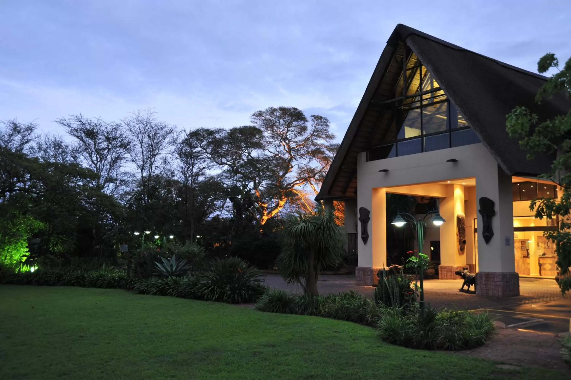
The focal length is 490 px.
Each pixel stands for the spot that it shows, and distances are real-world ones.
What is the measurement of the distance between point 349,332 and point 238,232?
27.2m

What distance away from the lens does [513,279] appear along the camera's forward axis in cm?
1596

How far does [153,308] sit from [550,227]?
631 inches

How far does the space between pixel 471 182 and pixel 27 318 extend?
655 inches

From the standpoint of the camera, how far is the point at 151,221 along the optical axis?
26906 millimetres

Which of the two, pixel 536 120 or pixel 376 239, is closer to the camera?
pixel 536 120

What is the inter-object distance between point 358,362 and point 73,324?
6.49 meters

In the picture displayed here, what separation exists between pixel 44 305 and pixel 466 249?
18.3 metres

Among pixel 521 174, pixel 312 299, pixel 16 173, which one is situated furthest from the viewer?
pixel 16 173

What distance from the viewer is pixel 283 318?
35.5 feet

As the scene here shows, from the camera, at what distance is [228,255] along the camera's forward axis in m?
33.5

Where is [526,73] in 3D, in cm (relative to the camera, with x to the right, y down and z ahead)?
(1053, -510, 2152)

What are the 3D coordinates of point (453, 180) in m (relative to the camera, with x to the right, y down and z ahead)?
(5.98, -0.34, 17.52)

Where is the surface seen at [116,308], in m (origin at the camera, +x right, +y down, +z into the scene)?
(-4.45, 3.12, 12.95)

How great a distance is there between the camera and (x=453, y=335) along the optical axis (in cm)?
807

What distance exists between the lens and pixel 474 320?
916 centimetres

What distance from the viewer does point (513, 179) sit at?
18.7 meters

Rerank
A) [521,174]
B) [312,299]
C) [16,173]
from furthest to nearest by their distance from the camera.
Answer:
[16,173] > [521,174] > [312,299]

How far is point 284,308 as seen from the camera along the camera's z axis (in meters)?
12.2

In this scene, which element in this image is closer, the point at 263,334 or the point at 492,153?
the point at 263,334

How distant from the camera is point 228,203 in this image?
3656 cm

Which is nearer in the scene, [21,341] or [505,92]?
[21,341]

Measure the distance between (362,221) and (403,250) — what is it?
9380 mm
